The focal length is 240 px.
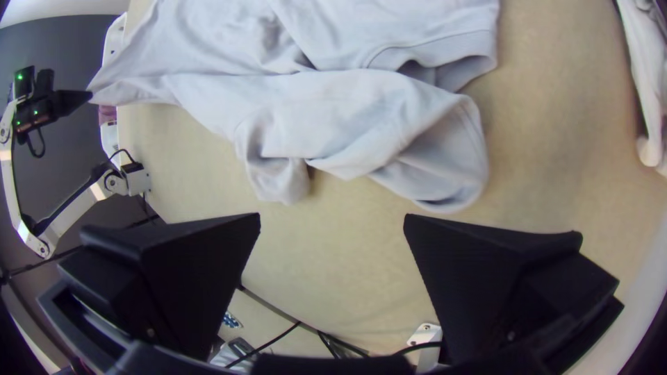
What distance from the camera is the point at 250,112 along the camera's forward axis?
205mm

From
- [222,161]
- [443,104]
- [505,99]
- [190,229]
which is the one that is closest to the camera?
[190,229]

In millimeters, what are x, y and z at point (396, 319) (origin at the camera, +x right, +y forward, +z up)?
(72, 225, -186)

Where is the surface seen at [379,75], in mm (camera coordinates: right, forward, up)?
(27, 134, 50)

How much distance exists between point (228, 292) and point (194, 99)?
9.53 inches

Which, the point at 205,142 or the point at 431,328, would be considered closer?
the point at 431,328

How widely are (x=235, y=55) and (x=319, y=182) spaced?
0.558 feet

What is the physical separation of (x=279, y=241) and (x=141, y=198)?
0.503 meters

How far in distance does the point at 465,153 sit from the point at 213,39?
0.301 m

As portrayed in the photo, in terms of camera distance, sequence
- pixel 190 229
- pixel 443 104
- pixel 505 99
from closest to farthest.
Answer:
pixel 190 229, pixel 443 104, pixel 505 99

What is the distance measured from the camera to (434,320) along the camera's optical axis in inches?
8.07

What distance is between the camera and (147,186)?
0.430 meters

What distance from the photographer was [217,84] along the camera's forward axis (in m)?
0.228

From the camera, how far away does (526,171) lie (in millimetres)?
144

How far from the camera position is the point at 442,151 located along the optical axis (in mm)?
138

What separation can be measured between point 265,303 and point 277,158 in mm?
270

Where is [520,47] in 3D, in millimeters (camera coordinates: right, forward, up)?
(142, 125, 85)

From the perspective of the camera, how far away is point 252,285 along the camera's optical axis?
325 mm

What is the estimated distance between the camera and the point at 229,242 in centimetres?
7.7

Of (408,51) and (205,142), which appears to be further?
(205,142)

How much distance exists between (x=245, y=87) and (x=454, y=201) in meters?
0.204

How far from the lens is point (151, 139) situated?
38.6 centimetres

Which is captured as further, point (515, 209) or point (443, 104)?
point (515, 209)
